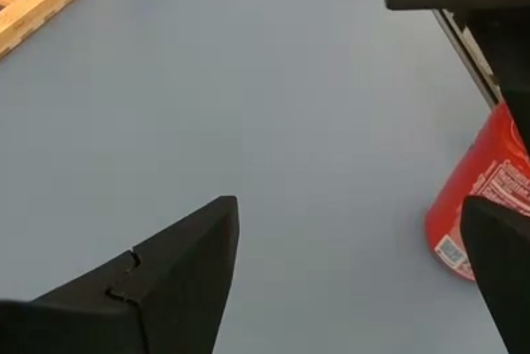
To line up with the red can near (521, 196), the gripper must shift right.
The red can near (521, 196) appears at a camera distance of 20.8cm.
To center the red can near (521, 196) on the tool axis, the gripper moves 9.1cm to the right and 4.1cm down.
